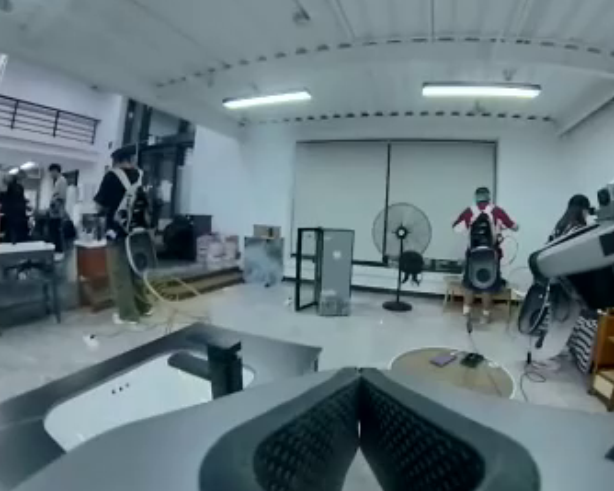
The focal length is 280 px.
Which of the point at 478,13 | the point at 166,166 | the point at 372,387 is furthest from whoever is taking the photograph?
the point at 166,166

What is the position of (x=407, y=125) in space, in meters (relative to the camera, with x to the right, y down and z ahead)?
(1.509, -1.859, 3.842)

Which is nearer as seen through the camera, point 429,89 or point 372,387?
point 372,387

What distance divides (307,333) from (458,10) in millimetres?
3185

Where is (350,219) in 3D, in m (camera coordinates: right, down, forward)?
(0.698, -0.420, 4.442)

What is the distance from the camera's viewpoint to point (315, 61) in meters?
2.458

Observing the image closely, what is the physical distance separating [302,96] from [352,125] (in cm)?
155.5

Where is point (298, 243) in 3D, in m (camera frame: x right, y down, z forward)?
(-0.099, -0.021, 3.271)

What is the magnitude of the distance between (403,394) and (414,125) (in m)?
4.461

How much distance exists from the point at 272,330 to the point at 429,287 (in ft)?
8.234

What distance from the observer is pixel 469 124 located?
3471 mm

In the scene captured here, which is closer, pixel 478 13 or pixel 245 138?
pixel 478 13

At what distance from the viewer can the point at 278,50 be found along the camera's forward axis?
97.87 inches

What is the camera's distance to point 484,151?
3.514m

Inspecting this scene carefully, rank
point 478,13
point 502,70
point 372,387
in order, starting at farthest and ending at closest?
point 502,70, point 478,13, point 372,387

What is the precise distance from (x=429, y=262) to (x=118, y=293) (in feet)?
13.271

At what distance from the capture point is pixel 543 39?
150.3 cm

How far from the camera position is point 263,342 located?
87.6 cm

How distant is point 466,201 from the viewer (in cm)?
370.9

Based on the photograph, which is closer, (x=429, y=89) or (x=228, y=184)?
(x=429, y=89)

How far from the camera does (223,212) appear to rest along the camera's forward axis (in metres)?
5.161

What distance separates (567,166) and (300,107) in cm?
415.1

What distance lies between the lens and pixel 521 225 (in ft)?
10.860
